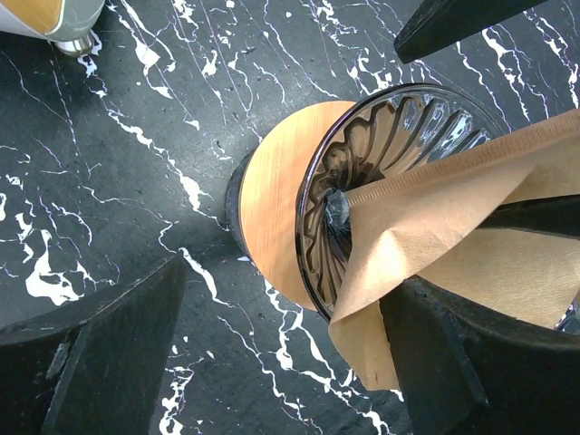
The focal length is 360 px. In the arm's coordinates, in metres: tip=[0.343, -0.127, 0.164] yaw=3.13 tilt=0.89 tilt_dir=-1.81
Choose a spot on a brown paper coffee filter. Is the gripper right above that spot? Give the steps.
Brown paper coffee filter: at (415, 217)
Going straight down, the gripper lands at: (279, 265)
Error right in the picture ~ 0.034 m
Error up in the picture ~ 0.019 m
Picture right, in the arm's axes = (cos(yaw), sin(yaw)) = (cos(3.13), sin(3.13)) = (-1.000, 0.012)
Picture up, in the arm's axes = (-sin(yaw), cos(yaw)) = (-0.012, -1.000)
Move = error right * picture right + error up * picture up = 0.034 * (-1.000, 0.012) + 0.019 * (-0.012, -1.000) = (-0.034, -0.019) m
New position = tip + move = (0.343, -0.127) + (-0.034, -0.019) = (0.309, -0.146) m
Length of the move = sqrt((-0.034)**2 + (-0.019)**2) = 0.039 m
Lined up (within 0.02 m)? 0.039 >= 0.02, so no
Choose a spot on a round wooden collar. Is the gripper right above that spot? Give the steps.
Round wooden collar: at (275, 172)
Going straight down, the gripper lands at: (279, 265)
Error right in the picture ~ 0.008 m
Error up in the picture ~ 0.043 m
Picture right, in the arm's axes = (cos(yaw), sin(yaw)) = (cos(3.13), sin(3.13)) = (-1.000, 0.012)
Picture up, in the arm's axes = (-sin(yaw), cos(yaw)) = (-0.012, -1.000)
Move = error right * picture right + error up * picture up = 0.008 * (-1.000, 0.012) + 0.043 * (-0.012, -1.000) = (-0.009, -0.043) m
New position = tip + move = (0.343, -0.127) + (-0.009, -0.043) = (0.334, -0.170) m
Length of the move = sqrt((-0.009)**2 + (-0.043)**2) = 0.044 m
Lined up (within 0.02 m)? 0.044 >= 0.02, so no
